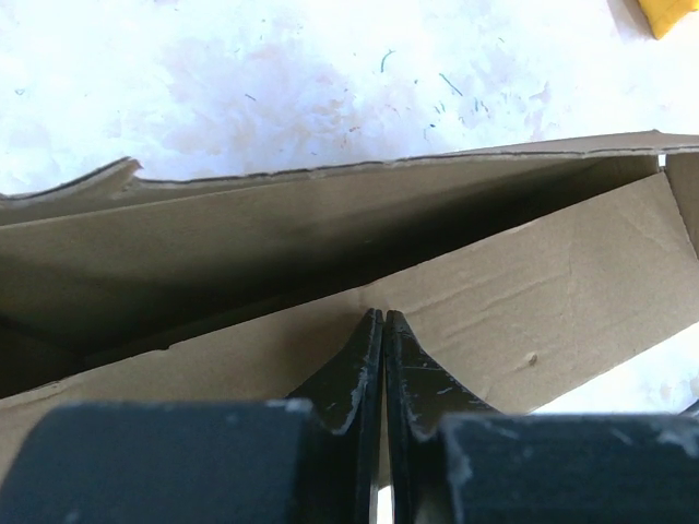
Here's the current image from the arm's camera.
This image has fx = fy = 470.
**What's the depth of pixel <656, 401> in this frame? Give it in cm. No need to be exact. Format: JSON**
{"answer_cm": 38}

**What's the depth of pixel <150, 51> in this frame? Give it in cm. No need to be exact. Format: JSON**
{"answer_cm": 30}

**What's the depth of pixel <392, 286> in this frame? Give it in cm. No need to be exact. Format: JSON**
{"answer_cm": 15}

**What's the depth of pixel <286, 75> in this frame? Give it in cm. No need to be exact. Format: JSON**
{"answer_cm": 33}

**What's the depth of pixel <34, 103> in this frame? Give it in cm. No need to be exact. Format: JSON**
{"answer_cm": 28}

